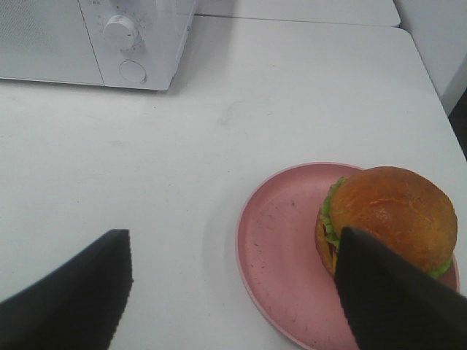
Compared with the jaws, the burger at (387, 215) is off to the right.
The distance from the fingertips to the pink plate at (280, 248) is twenty-seven centimetres.
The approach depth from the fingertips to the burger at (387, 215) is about sixteen centimetres.
